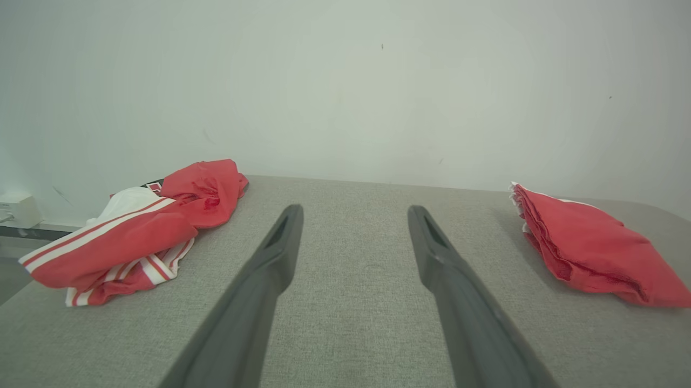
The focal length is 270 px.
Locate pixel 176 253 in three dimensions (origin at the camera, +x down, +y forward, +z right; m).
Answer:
(0.073, 0.281, -0.181)

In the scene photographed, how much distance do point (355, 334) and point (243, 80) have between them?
0.563m

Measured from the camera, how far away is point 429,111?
2.005 feet

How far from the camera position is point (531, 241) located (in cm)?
33.2

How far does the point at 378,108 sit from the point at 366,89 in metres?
0.050

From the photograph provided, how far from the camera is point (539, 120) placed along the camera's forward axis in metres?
0.620

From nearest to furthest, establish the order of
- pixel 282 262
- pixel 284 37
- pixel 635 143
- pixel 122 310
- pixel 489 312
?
pixel 489 312 < pixel 282 262 < pixel 122 310 < pixel 284 37 < pixel 635 143

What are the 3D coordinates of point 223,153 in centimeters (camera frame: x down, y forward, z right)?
(-8.0, 65.5, -30.0)

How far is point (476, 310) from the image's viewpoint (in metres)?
0.063

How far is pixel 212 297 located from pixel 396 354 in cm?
16.8

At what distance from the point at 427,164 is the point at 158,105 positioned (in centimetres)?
65.7

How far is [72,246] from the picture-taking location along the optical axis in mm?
224

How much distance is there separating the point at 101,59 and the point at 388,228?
0.718 meters

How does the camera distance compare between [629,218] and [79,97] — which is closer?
[629,218]

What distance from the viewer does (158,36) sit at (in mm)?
545

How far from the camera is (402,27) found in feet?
1.772

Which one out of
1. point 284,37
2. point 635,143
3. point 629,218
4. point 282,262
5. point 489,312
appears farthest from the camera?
point 635,143

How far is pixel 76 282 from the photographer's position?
0.696 ft

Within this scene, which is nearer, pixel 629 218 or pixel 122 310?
pixel 122 310

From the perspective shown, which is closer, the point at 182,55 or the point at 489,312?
the point at 489,312

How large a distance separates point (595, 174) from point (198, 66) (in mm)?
1011

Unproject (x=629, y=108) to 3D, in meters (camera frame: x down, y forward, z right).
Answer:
(-0.186, 0.604, 0.684)

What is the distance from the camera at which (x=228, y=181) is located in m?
0.393
